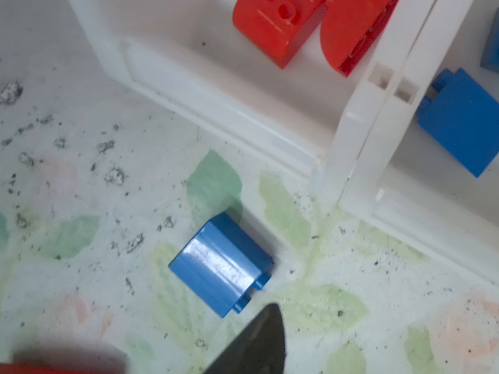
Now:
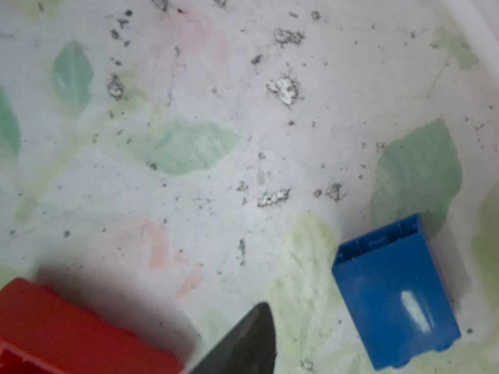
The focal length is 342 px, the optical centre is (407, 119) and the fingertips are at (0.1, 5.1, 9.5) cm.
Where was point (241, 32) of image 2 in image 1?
[79, 156]
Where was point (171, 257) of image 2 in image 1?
[89, 310]
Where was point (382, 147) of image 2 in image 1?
[184, 182]
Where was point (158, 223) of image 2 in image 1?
[74, 292]
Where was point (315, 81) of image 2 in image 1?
[130, 163]
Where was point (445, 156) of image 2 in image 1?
[224, 170]
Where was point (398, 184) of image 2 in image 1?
[204, 199]
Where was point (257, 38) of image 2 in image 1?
[89, 155]
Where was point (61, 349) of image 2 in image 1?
out of view
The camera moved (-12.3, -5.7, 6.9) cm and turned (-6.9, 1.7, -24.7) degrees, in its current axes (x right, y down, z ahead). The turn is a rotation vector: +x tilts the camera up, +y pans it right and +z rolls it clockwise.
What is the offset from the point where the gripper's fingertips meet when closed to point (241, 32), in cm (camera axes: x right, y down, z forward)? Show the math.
Match in image 1: (79, 156)
Lens distortion: small
Without the rotation = (79, 156) rotated by (6.9, -1.7, 24.7) degrees = (77, -33)
Parallax in x = 77 - 241 = -164 px
Pixels from centre = 77 - 407 = -330 px
Depth = (focal length * move right - pixels from centre * move ahead) / parallax = (342 * (-12.3) - (-330) * 6.9) / (-164) = (-4206.6 - (-2277)) / (-164) = -1929.6 / (-164) = 11.8 cm
Right of the camera ≈ -5.7 cm
Down from the camera ≈ -2.8 cm
Offset = (right, down, depth) - fingertips = (-5.7, -2.8, 11.8) - (0.1, 5.1, 9.5) = (-5.8, -7.9, 2.3) cm
If I closed now, would that point be between the fingertips? no
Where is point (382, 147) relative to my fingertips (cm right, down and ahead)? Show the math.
Match in image 1: (184, 182)
Lens distortion: small
Without the rotation = (184, 182) rotated by (6.9, -1.7, 24.7) degrees = (172, 39)
Parallax in x = 172 - 382 = -210 px
Pixels from centre = 172 - 407 = -235 px
Depth = (focal length * move right - pixels from centre * move ahead) / parallax = (342 * (-12.3) - (-235) * 6.9) / (-210) = (-4206.6 - (-1621.5)) / (-210) = -2585.1 / (-210) = 12.3 cm
Right of the camera = (x - centre x) * depth / focal length = (382 - 407) * 12.3 / 342 = -0.9 cm
Down from the camera = (y - centre y) * depth / focal length = (147 - 119) * 12.3 / 342 = 1.0 cm
Offset = (right, down, depth) - fingertips = (-0.9, 1.0, 12.3) - (0.1, 5.1, 9.5) = (-1.0, -4.1, 2.8) cm
If I closed now, would that point be between the fingertips? no
